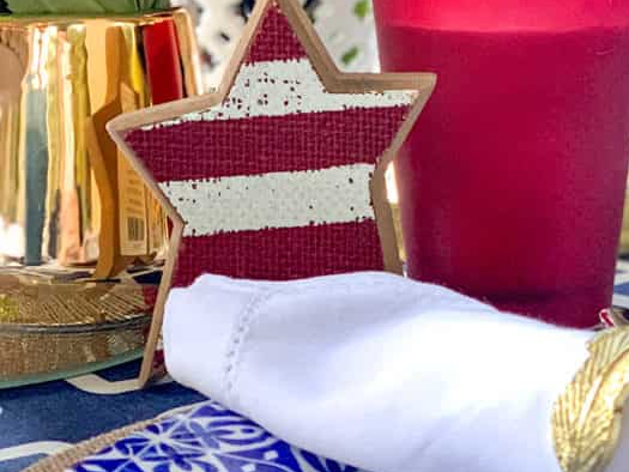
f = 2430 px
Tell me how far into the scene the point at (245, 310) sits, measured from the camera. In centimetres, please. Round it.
around 74 centimetres

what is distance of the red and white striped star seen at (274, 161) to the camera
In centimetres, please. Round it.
around 81 centimetres

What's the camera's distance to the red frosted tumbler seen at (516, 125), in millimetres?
around 838 millimetres

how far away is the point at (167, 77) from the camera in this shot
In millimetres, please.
around 851 millimetres

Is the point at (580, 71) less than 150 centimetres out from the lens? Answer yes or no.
yes

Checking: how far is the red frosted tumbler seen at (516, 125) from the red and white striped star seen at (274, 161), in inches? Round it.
around 3 inches

